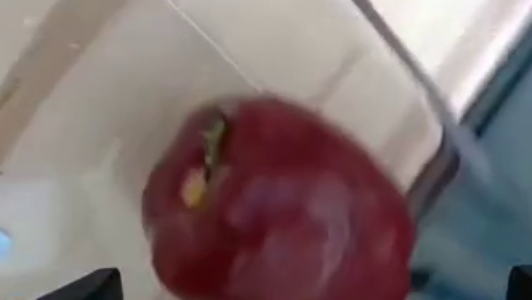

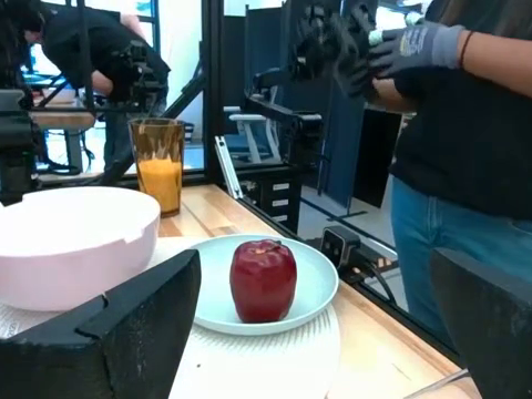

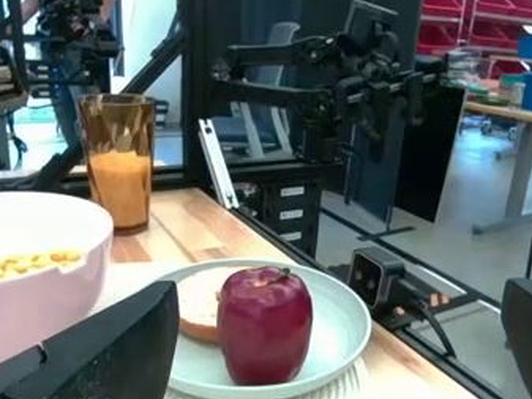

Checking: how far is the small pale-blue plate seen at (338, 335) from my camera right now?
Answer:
The camera is 41.4cm from the small pale-blue plate seen at (338, 335).
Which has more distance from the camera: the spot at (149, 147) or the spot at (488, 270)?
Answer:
It's the spot at (488, 270).
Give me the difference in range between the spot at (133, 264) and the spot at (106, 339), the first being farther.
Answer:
About 48.0cm.
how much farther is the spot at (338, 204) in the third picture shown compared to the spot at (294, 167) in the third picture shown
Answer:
It's 263.7cm deeper.
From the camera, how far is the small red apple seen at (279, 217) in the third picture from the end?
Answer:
11.6cm.
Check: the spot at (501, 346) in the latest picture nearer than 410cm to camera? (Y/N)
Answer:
Y
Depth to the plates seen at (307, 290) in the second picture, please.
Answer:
It's roughly 41.5cm from the lens.
